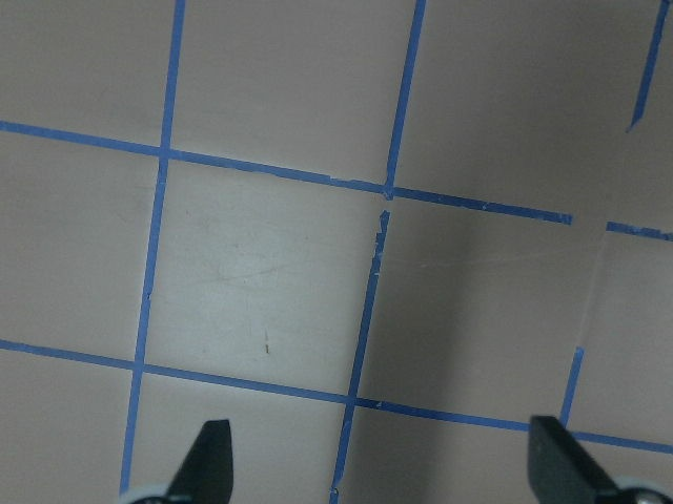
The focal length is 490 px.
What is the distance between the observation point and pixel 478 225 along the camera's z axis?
52.0 centimetres

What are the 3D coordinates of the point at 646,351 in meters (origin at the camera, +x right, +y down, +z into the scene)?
(0.338, 0.111, 0.538)

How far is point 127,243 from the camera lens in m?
0.525

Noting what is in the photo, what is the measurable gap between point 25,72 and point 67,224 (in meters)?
0.161

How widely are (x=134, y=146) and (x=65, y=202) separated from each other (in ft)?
0.316

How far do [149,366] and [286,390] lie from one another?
15.5 centimetres

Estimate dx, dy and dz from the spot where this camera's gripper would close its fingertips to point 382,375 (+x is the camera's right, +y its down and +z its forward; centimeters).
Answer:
(3.4, 8.0, 38.3)

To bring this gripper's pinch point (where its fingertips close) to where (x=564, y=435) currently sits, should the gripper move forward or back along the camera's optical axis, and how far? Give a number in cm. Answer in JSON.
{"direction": "back", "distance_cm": 3.0}

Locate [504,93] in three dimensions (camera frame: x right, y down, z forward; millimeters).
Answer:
(168, -163, 502)

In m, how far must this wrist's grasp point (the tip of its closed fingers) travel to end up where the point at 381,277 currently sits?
0.371

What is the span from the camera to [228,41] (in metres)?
0.496

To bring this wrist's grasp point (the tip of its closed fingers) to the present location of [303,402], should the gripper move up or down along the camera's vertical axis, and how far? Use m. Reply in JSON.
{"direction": "down", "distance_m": 0.112}

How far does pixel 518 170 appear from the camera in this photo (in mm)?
512

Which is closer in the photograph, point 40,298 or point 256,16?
point 256,16

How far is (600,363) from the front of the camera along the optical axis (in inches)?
21.26

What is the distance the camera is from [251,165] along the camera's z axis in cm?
51.3

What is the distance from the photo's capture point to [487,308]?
20.95 inches

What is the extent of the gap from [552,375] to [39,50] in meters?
0.648

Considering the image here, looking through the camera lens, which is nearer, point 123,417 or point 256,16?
point 256,16

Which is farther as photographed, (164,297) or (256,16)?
(164,297)

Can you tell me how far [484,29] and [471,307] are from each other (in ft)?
0.949

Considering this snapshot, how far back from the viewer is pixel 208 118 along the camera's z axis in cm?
50.7

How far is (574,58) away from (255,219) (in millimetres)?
371

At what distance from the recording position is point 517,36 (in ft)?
1.622

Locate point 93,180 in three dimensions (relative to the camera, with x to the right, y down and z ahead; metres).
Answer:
(-0.263, -0.076, 0.516)
